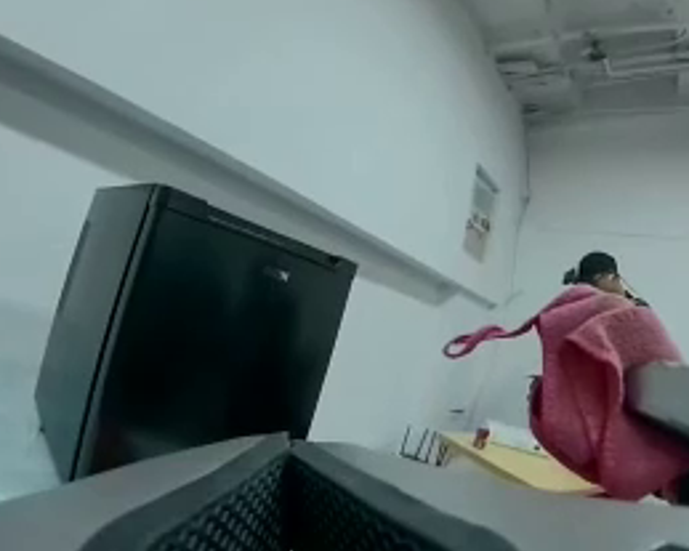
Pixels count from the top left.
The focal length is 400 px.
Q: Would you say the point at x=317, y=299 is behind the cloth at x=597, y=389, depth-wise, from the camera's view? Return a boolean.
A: True
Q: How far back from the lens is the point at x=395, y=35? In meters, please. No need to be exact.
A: 1.61m.
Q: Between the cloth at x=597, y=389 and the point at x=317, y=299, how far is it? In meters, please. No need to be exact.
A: 0.55m.
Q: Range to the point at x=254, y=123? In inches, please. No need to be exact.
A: 44in.
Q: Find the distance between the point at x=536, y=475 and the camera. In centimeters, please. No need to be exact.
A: 143cm.
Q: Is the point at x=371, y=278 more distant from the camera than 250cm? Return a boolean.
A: False
